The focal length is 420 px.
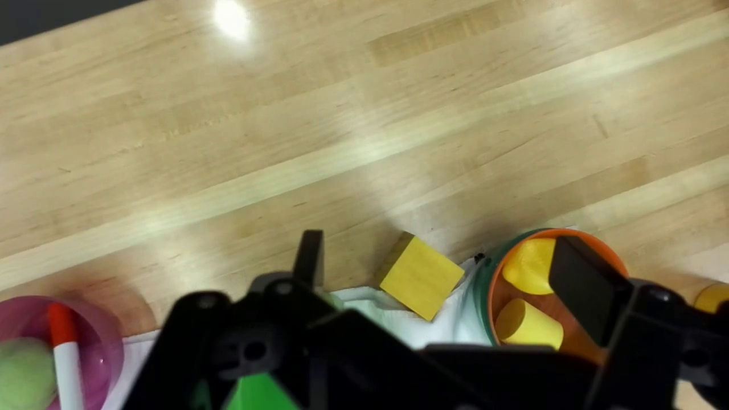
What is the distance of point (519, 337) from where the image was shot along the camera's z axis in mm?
331

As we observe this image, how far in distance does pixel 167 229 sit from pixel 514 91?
34.7cm

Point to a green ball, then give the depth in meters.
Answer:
(25, 372), 0.310 meters

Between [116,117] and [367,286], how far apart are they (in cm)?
27.2

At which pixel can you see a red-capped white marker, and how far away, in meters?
(67, 365), 0.316 meters

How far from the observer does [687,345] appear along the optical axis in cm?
10.6

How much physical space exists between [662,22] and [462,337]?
364 millimetres

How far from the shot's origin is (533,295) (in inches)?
14.73

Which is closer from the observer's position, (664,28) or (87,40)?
(87,40)

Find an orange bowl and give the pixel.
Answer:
(603,246)

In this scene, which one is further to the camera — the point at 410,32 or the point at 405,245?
the point at 410,32

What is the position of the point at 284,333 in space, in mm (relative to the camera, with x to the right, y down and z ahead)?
(-20, 32, 104)

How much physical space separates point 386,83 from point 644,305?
0.32m

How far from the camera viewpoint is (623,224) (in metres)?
0.40

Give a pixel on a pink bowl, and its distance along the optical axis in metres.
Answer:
[111, 348], 0.348 metres

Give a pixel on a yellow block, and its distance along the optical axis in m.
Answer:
(423, 277), 0.339 m

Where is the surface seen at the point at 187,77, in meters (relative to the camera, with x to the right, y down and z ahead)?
(-0.161, -0.116, 0.379)

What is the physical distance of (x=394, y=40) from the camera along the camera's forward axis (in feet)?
1.29

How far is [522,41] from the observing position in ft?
1.32

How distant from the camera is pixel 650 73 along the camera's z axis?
1.339ft

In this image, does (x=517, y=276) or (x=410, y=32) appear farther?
(x=410, y=32)

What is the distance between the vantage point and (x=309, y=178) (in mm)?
387
